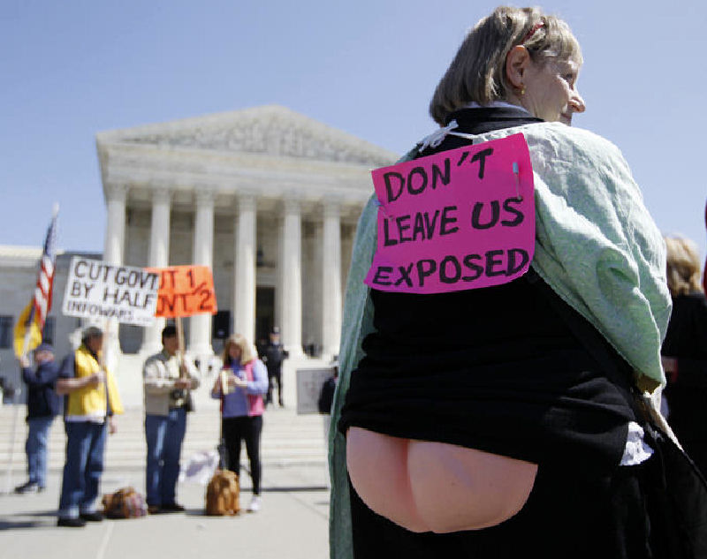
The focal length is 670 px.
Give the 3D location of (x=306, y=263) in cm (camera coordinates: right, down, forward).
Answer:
(-295, -99, 4206)

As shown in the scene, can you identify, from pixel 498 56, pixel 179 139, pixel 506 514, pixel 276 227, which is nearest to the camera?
pixel 506 514

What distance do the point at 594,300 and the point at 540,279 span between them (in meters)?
0.12

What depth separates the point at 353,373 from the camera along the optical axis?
5.59ft

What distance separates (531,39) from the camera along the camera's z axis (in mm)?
1799

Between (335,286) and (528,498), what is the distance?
117 feet

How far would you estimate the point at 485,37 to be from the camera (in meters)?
1.82

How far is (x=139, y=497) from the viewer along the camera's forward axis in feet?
23.9

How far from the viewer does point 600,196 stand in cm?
152

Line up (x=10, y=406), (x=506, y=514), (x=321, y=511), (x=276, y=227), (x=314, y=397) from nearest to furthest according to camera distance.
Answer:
(x=506, y=514) < (x=321, y=511) < (x=314, y=397) < (x=10, y=406) < (x=276, y=227)

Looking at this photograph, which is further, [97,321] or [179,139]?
[179,139]

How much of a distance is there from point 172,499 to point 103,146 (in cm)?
3037

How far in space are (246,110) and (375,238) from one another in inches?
1471

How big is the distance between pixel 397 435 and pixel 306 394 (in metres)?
8.94

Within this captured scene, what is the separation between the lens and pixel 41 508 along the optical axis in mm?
8133

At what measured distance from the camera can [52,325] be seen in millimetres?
39031

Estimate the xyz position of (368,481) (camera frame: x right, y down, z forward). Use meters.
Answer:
(0.03, 0.46, 1.55)

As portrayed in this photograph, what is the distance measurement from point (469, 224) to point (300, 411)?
895 cm

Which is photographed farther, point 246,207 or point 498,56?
point 246,207

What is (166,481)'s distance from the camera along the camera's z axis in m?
7.86

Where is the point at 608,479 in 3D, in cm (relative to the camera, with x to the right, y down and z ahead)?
(52, 41, 136)

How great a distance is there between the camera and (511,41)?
1790 mm
